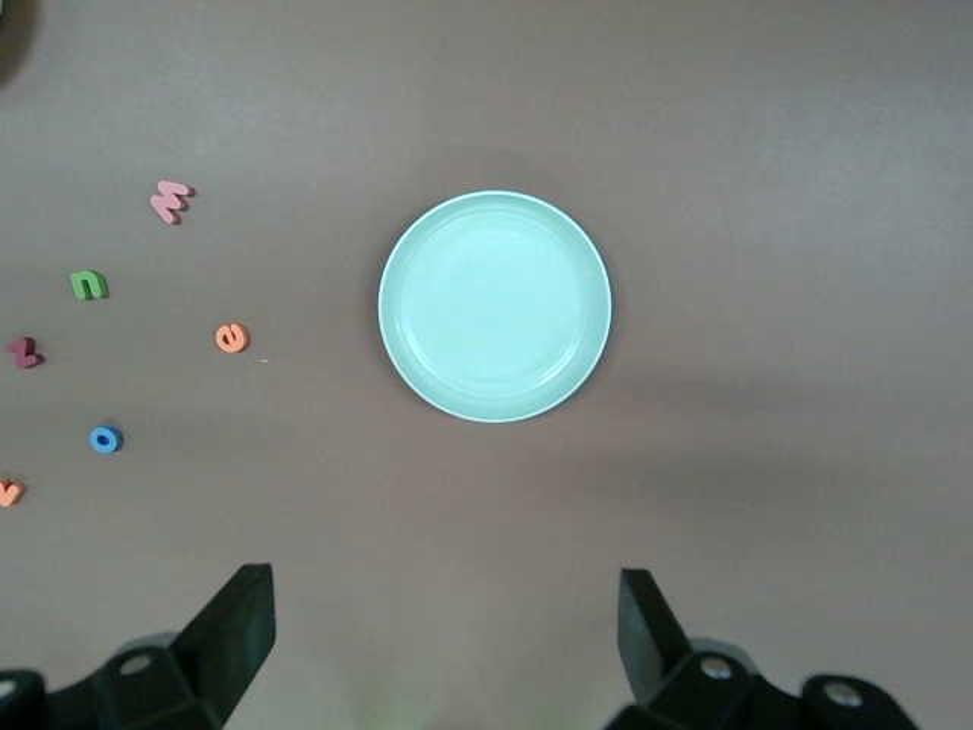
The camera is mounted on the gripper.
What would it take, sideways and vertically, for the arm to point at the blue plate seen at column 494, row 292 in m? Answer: Right by 0.018 meters / up by 0.084 meters
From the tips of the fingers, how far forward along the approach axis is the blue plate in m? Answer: 0.366 meters
